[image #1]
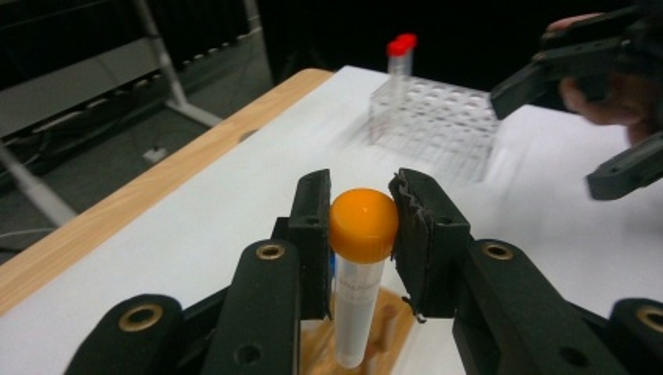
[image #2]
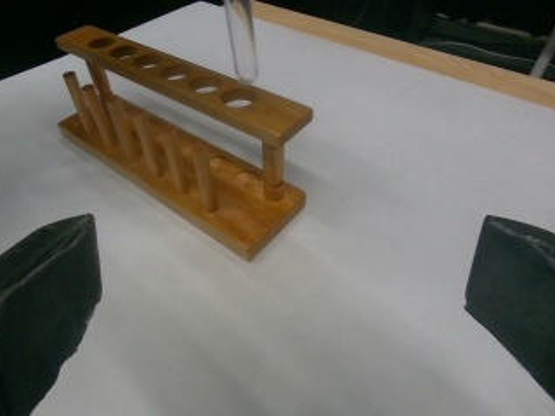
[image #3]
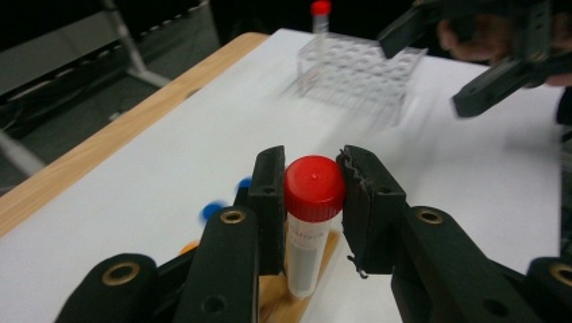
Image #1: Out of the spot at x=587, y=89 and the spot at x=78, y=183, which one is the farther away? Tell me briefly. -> It's the spot at x=78, y=183.
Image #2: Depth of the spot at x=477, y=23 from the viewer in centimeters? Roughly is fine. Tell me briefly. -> Its depth is about 194 centimeters.
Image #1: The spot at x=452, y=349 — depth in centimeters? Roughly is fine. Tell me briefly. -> Roughly 27 centimeters from the viewpoint.
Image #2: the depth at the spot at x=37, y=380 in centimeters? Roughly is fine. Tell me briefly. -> Roughly 6 centimeters from the viewpoint.
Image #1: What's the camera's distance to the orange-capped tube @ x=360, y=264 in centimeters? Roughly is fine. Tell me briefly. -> It's about 9 centimeters away.
